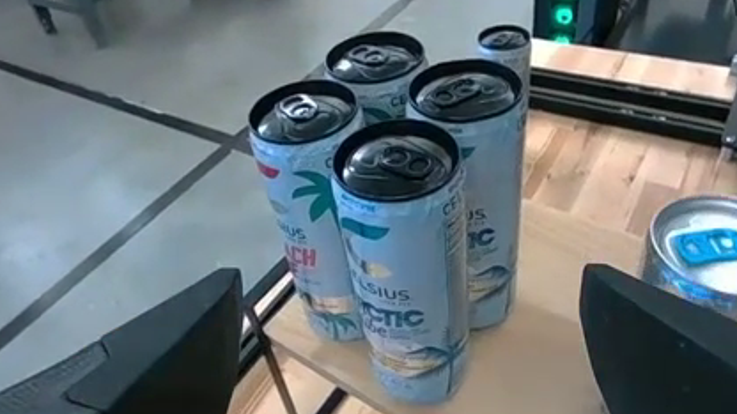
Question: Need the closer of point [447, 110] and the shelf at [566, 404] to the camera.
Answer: point [447, 110]

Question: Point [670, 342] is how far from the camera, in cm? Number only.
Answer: 7.9

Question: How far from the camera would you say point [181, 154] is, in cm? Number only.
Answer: 234.1

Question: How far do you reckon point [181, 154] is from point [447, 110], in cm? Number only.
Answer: 224.0

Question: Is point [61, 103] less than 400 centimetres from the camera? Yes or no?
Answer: yes

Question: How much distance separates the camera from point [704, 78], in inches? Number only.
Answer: 29.7

